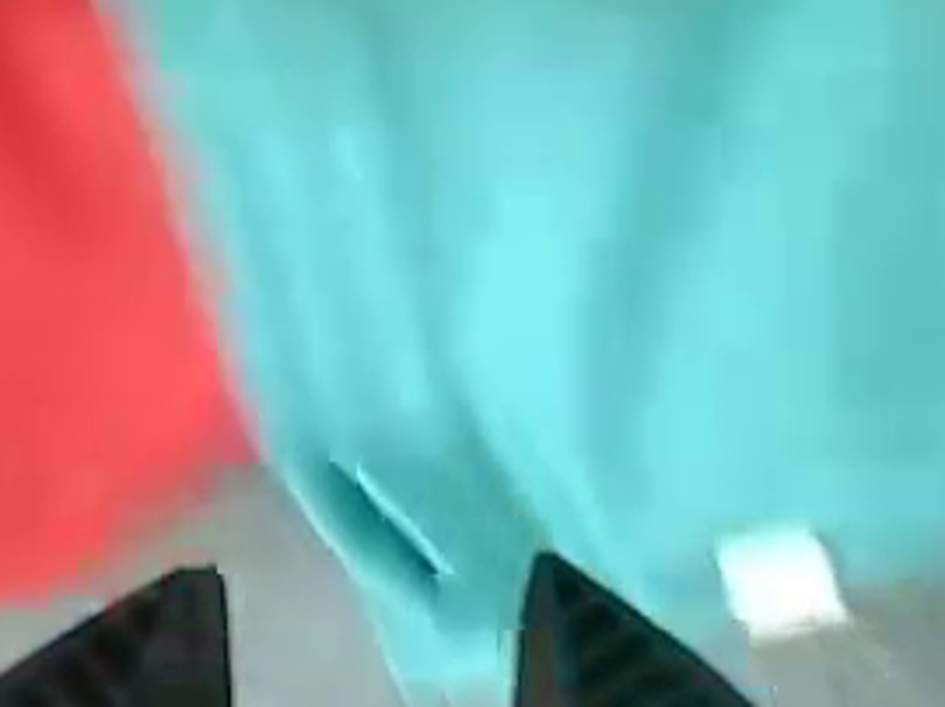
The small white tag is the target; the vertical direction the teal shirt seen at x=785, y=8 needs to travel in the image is down.
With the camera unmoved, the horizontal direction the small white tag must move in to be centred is left.
